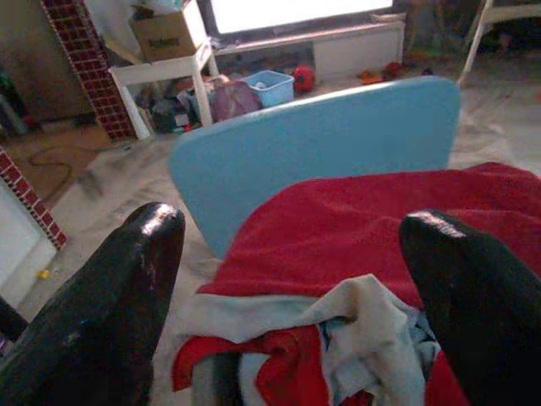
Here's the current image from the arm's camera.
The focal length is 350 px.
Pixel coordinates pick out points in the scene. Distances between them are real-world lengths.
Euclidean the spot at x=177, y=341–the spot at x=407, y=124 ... 375 mm
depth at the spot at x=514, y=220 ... 240 mm
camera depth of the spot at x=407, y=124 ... 443 mm
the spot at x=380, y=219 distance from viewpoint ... 268 mm
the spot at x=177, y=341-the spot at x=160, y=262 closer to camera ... the spot at x=160, y=262
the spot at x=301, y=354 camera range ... 199 mm
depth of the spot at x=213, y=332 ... 229 mm
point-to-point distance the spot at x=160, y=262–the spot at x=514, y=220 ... 256 mm
